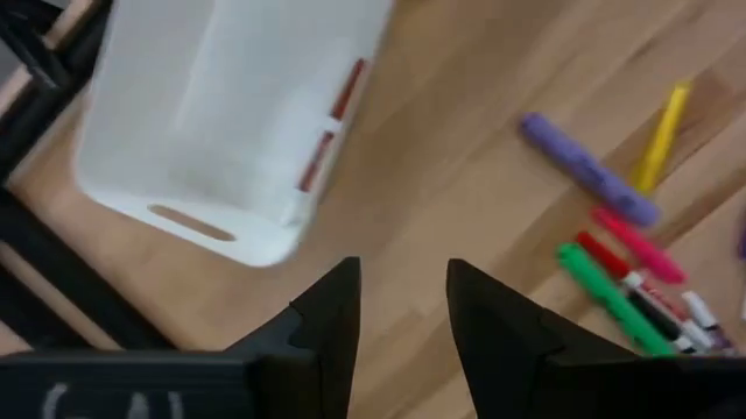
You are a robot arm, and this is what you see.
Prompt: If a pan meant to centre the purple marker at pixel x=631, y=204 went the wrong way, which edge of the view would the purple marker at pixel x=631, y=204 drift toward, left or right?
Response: Right

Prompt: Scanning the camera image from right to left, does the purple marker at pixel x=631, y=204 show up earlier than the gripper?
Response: Yes

